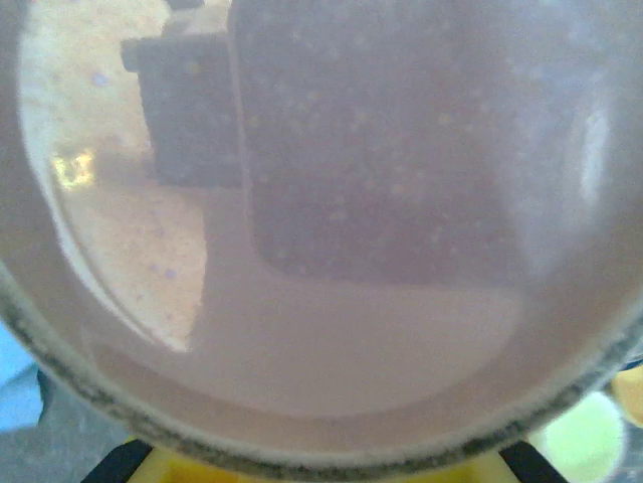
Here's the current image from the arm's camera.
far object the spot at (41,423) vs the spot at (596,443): The spot at (41,423).
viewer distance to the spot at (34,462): 25.7 cm.
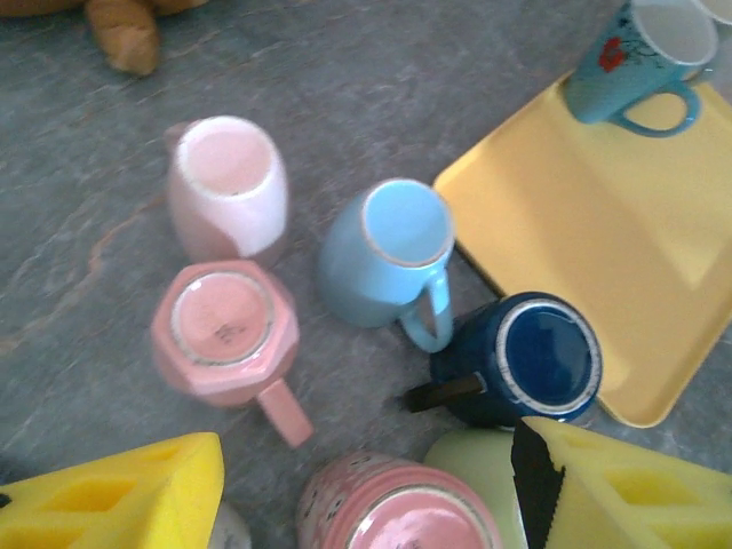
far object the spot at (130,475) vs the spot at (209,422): The spot at (209,422).
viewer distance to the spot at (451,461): 28.6 cm.
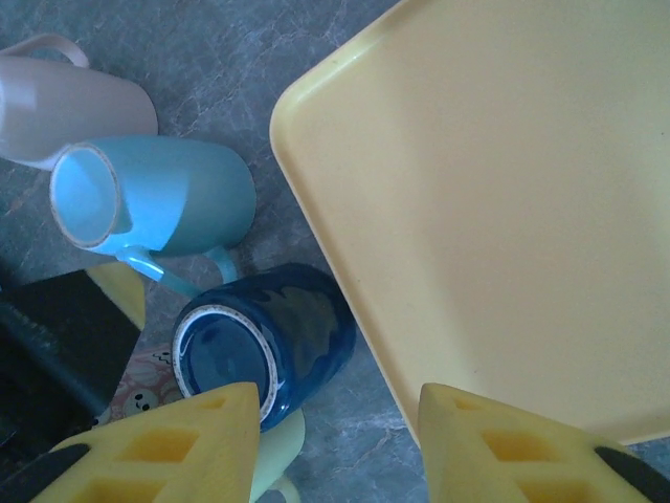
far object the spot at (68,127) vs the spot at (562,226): The spot at (68,127).
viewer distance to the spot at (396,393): 26.1 cm.
